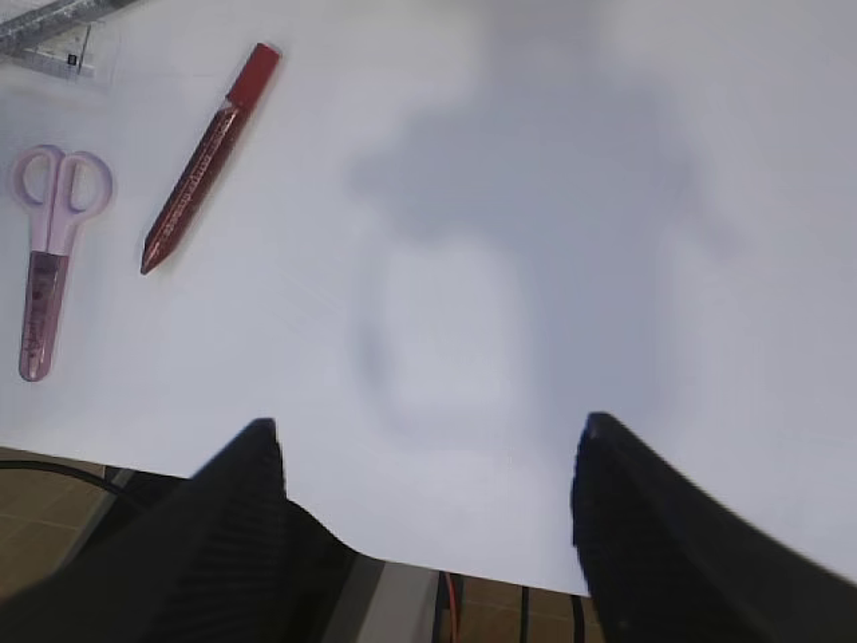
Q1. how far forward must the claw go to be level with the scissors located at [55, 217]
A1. 23.7 cm

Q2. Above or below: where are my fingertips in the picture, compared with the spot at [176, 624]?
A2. above

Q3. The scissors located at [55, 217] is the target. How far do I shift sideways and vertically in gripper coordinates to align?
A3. left: 18.8 cm, down: 3.2 cm

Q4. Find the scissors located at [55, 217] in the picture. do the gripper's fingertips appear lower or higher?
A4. lower

